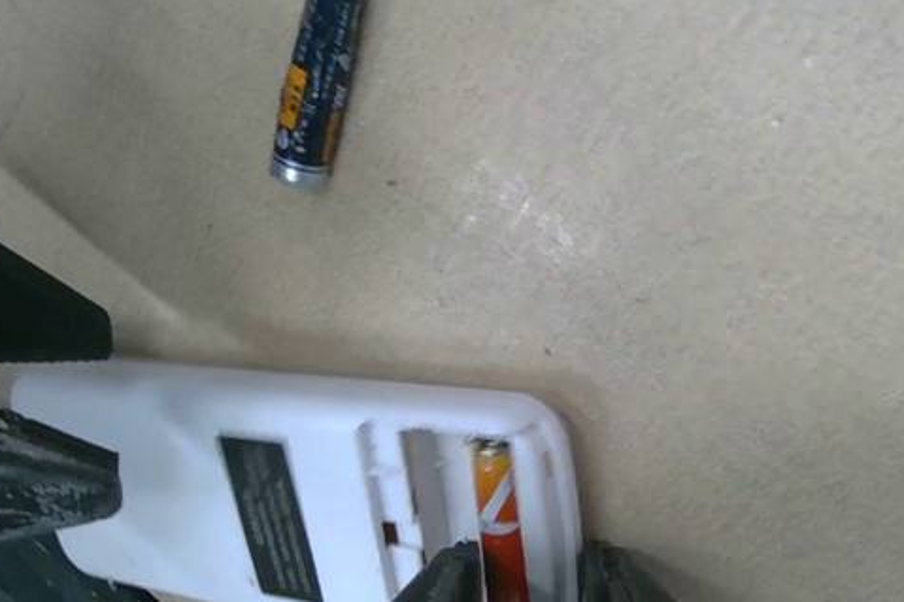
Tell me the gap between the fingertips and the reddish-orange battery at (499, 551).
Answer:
0.008 m
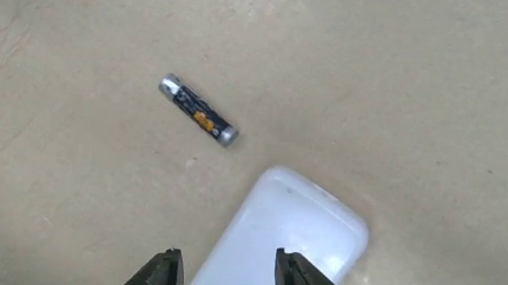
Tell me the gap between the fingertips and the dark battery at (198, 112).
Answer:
0.097 m
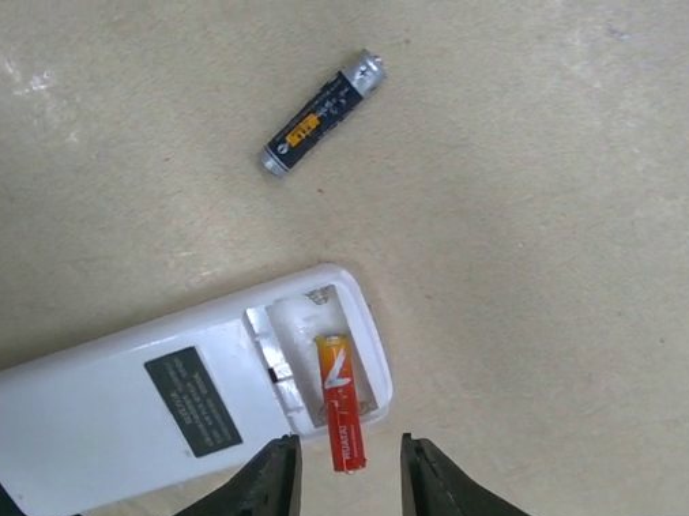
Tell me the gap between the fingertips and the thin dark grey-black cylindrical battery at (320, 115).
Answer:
0.088 m
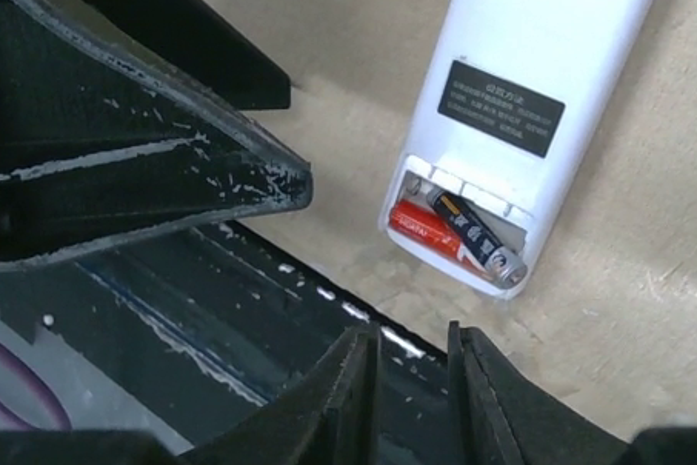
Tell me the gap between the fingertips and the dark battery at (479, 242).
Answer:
0.063 m
